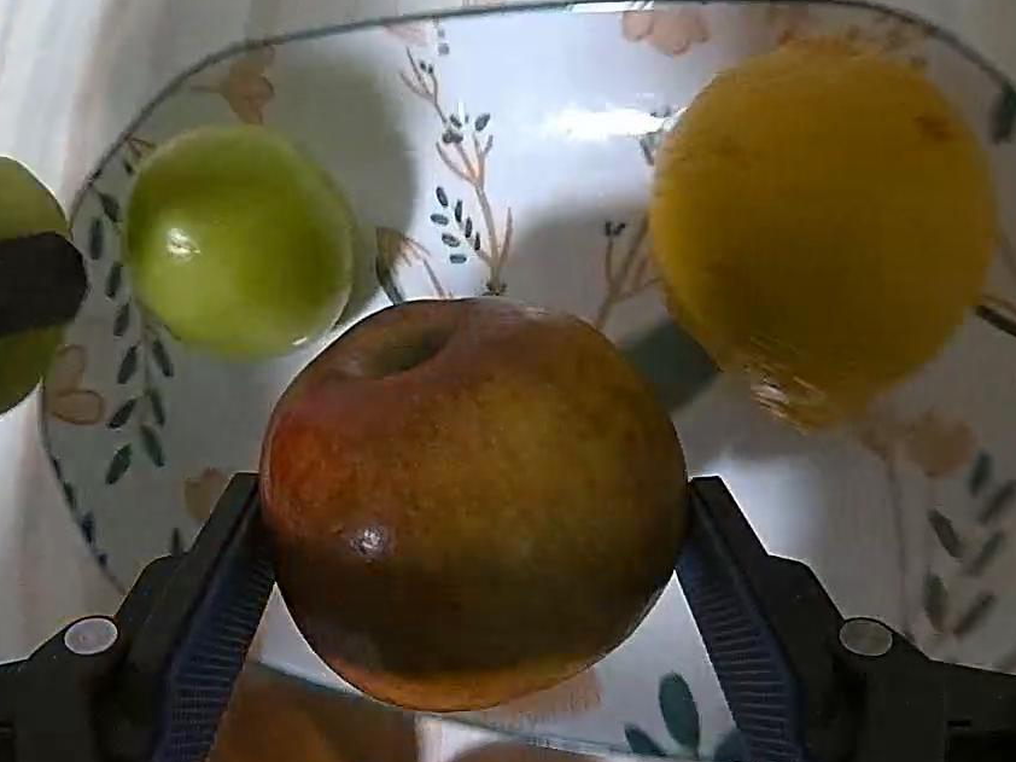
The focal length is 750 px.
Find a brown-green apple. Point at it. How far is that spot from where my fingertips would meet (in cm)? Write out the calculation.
Where the fingertips would meet: pixel (481, 501), depth ≈ 12.9 cm
Brown-green apple: pixel (469, 475), depth ≈ 8.6 cm
Forward = object depth - fingertip depth = 8.6 - 12.9 = -4.3 cm
Right of the fingertips ≈ -0.2 cm
Down from the fingertips ≈ -1.5 cm
Distance = sqrt(forward^2 + right^2 + down^2) = sqrt((-4.3)^2 + (-0.2)^2 + (-1.5)^2) = 4.6 cm
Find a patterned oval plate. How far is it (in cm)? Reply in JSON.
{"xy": [490, 147], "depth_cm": 18.0}
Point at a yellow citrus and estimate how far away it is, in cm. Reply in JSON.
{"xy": [825, 202], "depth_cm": 9.9}
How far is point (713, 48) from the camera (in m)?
0.151
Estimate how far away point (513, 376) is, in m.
0.092
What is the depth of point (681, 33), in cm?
15.3
